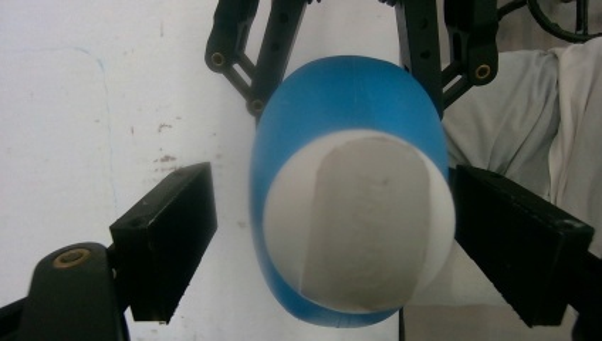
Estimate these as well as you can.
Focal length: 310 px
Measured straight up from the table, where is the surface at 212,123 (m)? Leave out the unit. 0.000
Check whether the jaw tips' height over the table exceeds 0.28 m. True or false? false
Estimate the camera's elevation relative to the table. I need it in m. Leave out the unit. 0.313
